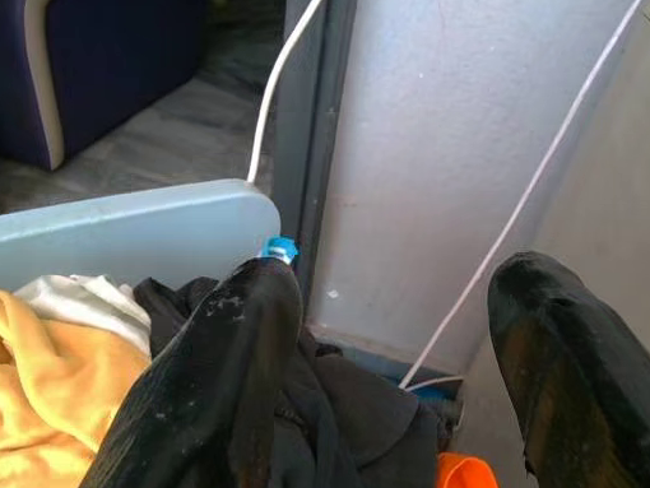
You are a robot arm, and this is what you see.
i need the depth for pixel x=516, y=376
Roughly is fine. Depth: 9 centimetres.
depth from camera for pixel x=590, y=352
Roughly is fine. Somewhere near 6 centimetres.
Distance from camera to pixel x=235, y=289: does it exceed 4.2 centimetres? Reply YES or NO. YES.
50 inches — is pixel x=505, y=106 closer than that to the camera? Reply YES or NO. YES.
